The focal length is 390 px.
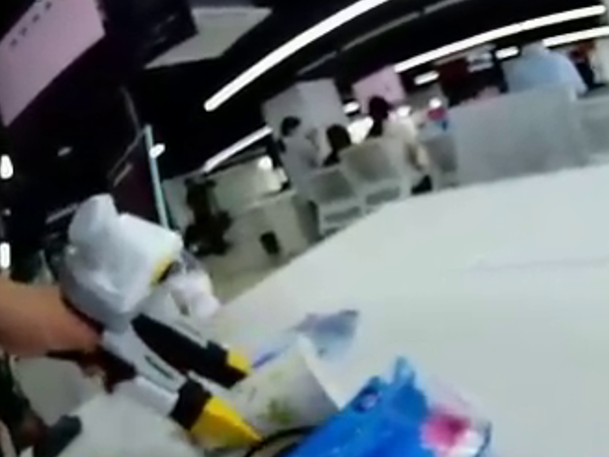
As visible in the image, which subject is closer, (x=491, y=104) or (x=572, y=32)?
(x=491, y=104)

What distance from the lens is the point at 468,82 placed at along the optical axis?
3.044 meters

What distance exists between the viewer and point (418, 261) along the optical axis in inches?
22.96

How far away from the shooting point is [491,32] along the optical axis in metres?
4.896

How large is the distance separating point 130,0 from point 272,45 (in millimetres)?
4210

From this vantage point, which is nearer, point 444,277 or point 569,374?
point 569,374

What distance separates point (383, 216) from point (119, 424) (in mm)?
819

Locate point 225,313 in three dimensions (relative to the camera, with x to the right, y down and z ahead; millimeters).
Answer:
(-150, 155, 720)

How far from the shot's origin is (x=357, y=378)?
33.3cm

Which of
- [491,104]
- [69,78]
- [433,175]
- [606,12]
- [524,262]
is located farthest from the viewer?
[606,12]

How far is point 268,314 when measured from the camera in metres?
0.610

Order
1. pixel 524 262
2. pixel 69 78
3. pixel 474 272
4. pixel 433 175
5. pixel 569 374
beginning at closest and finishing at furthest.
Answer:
pixel 569 374 → pixel 524 262 → pixel 474 272 → pixel 69 78 → pixel 433 175

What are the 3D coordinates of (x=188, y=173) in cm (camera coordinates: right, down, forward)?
(-162.7, -80.5, 535.5)

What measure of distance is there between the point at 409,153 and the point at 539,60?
117.6 cm

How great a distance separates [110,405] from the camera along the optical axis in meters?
0.490

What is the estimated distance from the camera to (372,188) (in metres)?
2.853

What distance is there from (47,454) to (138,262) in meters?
0.389

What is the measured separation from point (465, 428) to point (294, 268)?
0.669 m

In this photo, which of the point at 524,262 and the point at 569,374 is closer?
the point at 569,374

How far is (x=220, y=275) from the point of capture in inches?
197.77

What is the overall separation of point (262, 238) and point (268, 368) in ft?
15.689

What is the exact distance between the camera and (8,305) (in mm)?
211

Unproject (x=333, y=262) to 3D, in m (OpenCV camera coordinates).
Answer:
(0.056, 0.067, 0.763)
